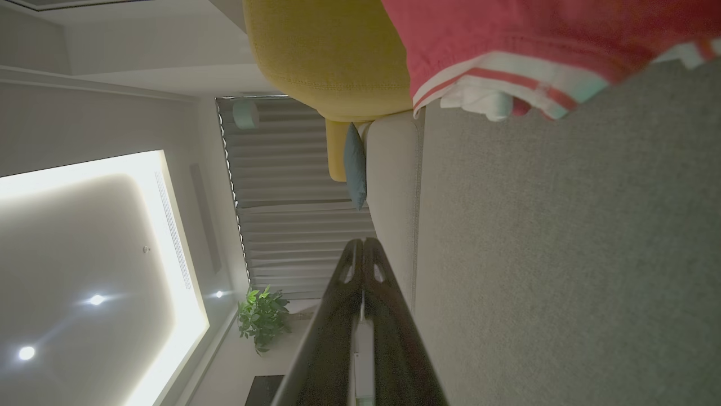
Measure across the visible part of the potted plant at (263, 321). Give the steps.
Physical size ≈ 73.0 cm
Endpoints: (261, 293), (266, 351)
Size in the image = √((266 − 261)² + (351 − 293)²) = 58 px
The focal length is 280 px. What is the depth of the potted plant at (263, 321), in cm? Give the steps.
Distance from the camera = focal length × physical size / size in the image = 280 × 73.0 / 58 = 352.4 cm
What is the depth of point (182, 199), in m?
3.198
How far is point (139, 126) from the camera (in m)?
2.544
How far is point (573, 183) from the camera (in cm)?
13.8
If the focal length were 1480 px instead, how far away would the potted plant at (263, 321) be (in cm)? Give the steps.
Distance from the camera = focal length × physical size / size in the image = 1480 × 73.0 / 58 = 1862.8 cm
